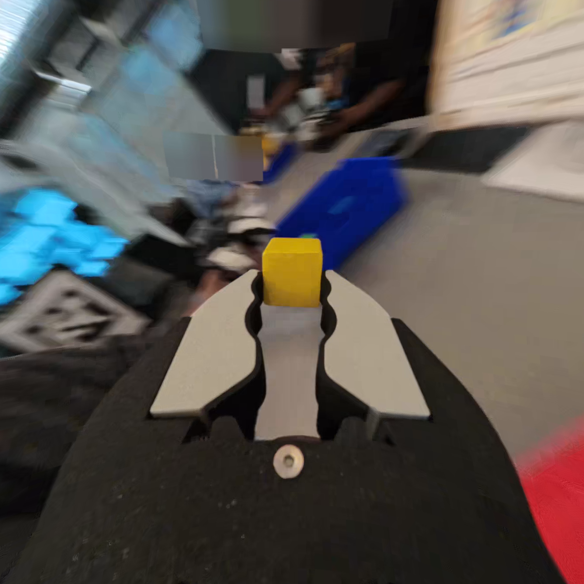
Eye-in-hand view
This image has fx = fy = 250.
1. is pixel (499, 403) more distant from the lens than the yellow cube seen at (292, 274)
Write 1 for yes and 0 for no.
1
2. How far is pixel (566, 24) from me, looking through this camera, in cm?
about 21.5 cm
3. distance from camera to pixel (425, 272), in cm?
about 37.6 cm
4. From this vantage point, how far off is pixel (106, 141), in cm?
about 415.4 cm
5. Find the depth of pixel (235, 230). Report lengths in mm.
about 391 mm
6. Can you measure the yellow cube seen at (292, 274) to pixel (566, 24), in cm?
about 34.3 cm
